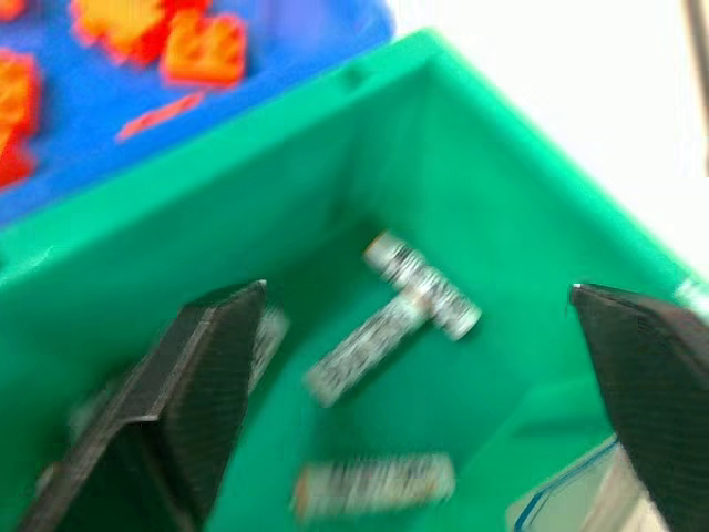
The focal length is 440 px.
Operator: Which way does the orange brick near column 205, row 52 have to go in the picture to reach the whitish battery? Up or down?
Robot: down
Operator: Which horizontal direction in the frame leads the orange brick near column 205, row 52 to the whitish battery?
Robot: right
